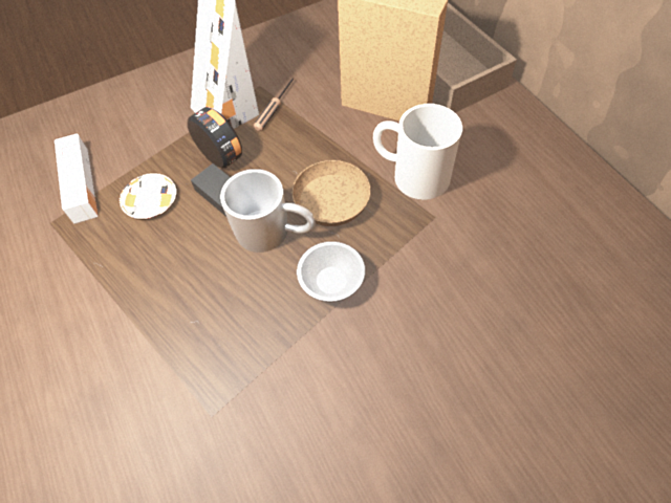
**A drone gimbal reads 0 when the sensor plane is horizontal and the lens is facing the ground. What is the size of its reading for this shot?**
32°

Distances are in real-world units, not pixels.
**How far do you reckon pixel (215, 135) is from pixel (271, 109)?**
5 inches

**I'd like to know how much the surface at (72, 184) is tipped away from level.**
0°

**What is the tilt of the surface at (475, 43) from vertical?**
0°

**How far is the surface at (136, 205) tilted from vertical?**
89°

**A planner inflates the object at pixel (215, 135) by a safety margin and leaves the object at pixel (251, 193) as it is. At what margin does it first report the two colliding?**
3 inches

